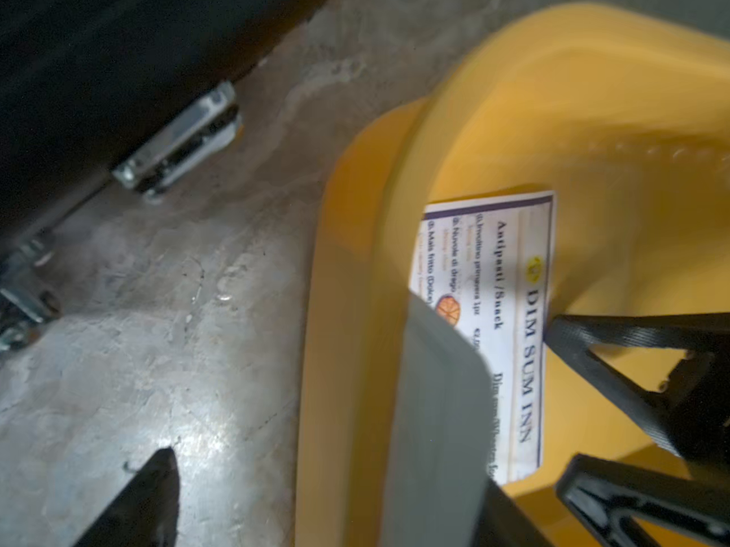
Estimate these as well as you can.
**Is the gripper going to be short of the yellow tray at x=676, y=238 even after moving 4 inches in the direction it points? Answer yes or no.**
yes

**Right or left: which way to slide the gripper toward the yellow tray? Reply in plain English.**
With respect to the fingers, the yellow tray is located on the right.

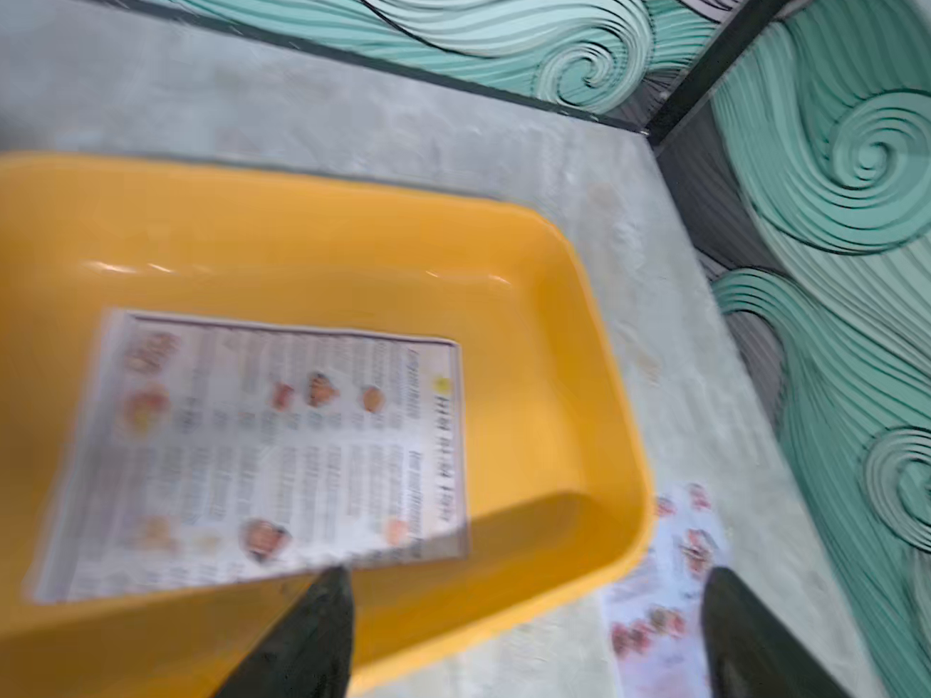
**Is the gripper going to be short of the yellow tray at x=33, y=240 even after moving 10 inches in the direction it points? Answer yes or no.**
no

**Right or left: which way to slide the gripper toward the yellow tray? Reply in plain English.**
With respect to the fingers, the yellow tray is located on the left.

